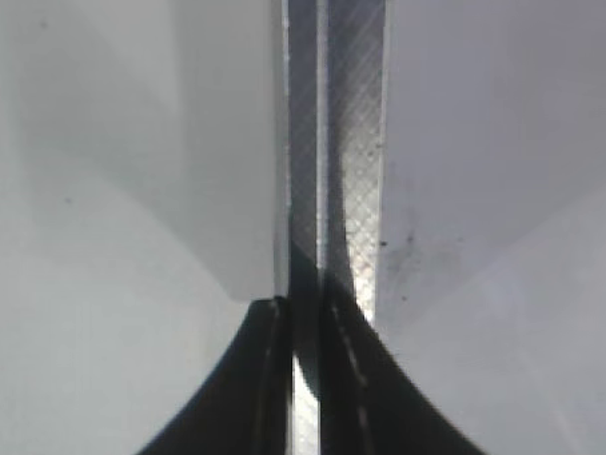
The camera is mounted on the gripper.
<question>Depth to the point at <463, 194>, please.</question>
<answer>approx. 0.123 m</answer>
<question>Tell me how far into the scene the point at <279, 107> sits, measured from the camera.</question>
<answer>approx. 0.112 m</answer>
<question>I want to know how far the point at <501, 55> is from the camera.</question>
<answer>approx. 0.111 m</answer>
<question>Quick one: the point at <68, 227> nearer the lens than the point at <602, 390>? Yes or no?</question>
<answer>yes</answer>
<question>What depth would a depth sensor at the camera report for the point at <493, 112>?</question>
<answer>approx. 0.117 m</answer>
<question>distance from the point at <407, 442> to the point at <493, 112>?</question>
<answer>approx. 0.064 m</answer>
<question>Find the depth of the point at <407, 442>.</question>
<answer>approx. 0.077 m</answer>
